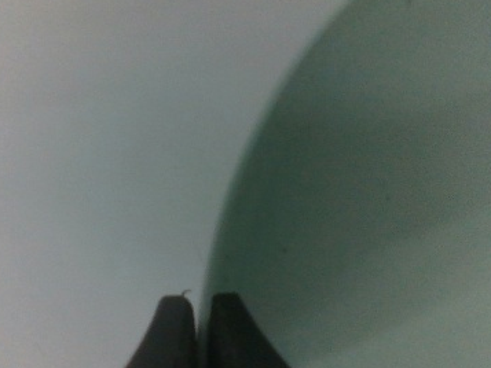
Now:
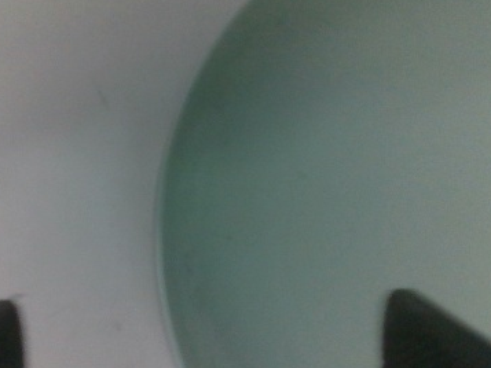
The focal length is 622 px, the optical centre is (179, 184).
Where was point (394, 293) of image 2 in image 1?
on the gripper
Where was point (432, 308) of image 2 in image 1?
on the gripper
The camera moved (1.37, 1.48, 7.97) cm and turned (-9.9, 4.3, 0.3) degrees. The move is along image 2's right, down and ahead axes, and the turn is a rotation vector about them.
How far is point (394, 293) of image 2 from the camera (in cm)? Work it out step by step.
Match in image 1: it moves with the camera, so can't triangulate
Depth ≈ 11.6 cm
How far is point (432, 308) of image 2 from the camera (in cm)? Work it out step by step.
Match in image 1: it moves with the camera, so can't triangulate
Depth ≈ 10.8 cm
